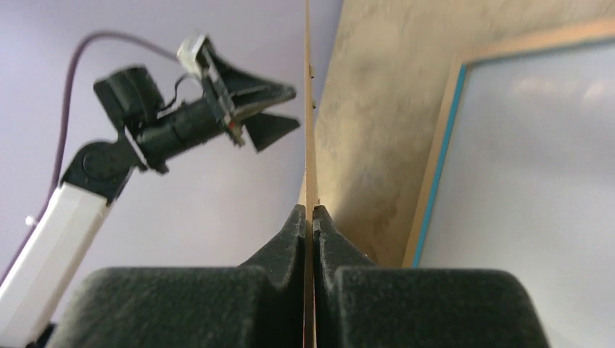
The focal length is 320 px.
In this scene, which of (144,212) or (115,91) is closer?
(115,91)

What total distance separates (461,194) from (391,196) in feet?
0.352

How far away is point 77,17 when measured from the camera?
1.665ft

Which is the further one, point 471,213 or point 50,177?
point 50,177

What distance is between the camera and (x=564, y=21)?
257mm

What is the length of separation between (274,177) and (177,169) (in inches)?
7.92

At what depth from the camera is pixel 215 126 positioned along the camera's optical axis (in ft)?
1.325

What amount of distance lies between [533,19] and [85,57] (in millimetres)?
635

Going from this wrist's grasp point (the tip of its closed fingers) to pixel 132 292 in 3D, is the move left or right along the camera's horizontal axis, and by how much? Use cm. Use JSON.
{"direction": "left", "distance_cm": 1.7}

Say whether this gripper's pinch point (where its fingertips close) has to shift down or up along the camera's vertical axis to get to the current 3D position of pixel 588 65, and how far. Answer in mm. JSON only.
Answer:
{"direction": "up", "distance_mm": 102}

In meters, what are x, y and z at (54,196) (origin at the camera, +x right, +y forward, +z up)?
(-0.292, 0.351, -0.020)

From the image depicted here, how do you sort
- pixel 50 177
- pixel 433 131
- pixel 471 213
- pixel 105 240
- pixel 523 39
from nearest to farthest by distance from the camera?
pixel 523 39
pixel 471 213
pixel 433 131
pixel 50 177
pixel 105 240

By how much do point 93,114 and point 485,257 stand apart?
63.3cm

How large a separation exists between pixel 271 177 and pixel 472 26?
479mm

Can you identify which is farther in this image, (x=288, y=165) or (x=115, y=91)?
(x=288, y=165)

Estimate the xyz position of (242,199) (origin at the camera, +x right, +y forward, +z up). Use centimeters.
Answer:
(-15.5, 69.1, -4.3)

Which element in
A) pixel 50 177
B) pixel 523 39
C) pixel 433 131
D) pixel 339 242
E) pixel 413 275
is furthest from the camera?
pixel 50 177

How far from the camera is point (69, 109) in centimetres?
53.5

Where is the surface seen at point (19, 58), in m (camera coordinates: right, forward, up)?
(-0.464, 0.493, 0.192)

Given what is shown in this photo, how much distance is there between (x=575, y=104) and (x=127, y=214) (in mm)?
690

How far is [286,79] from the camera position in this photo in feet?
2.159

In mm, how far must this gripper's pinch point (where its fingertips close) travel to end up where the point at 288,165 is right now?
563

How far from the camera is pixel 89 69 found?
1.744ft

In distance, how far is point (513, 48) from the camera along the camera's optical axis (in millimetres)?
274

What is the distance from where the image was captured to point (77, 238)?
36.1 centimetres

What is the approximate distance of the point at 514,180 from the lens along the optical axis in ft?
0.905

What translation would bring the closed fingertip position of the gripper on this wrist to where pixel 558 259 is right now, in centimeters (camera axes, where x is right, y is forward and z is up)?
(18.9, 8.9, -4.7)
